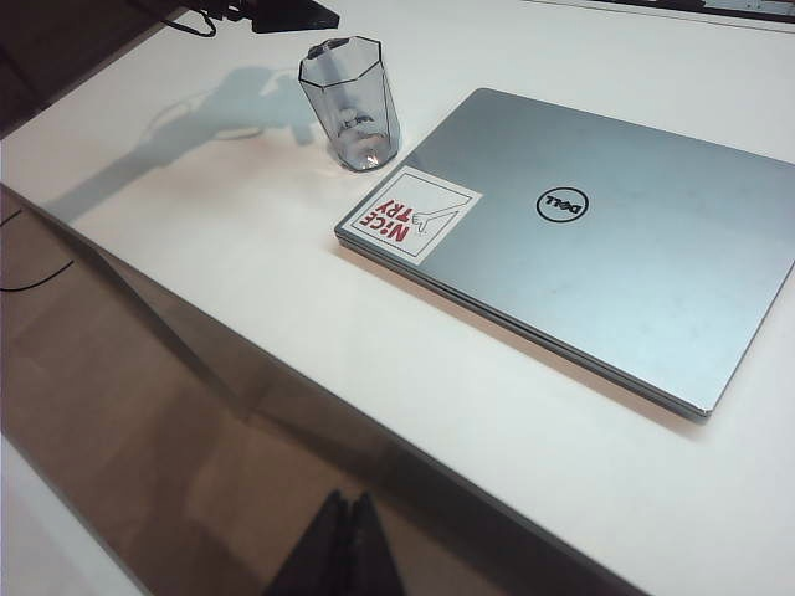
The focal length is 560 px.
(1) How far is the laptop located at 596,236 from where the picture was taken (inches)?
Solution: 16.8 in
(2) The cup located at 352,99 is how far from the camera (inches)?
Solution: 19.5 in
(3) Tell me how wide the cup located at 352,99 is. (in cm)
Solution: 7.2 cm
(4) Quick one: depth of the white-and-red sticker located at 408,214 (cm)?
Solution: 48.9 cm
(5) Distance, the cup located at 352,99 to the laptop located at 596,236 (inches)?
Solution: 9.4 in
